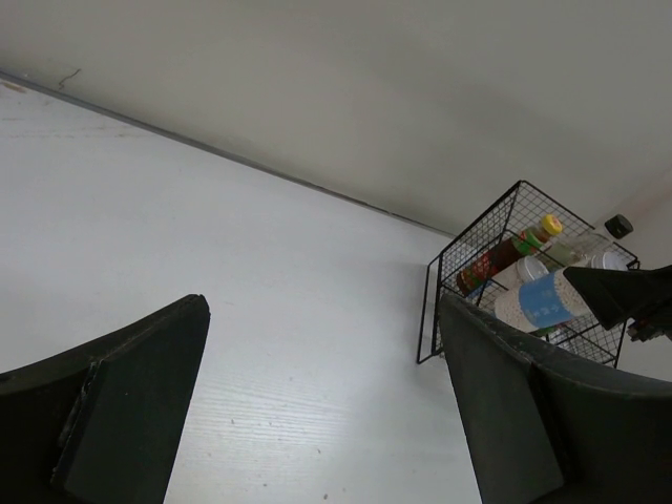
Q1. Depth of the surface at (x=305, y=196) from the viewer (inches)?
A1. approx. 28.0 inches

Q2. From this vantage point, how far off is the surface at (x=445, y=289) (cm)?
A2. approx. 73.7 centimeters

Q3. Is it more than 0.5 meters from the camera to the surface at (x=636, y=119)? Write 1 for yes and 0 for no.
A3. 1

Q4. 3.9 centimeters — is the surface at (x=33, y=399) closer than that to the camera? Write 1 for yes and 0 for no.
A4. 0

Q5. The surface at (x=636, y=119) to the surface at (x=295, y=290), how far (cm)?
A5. approx. 65.3 centimeters

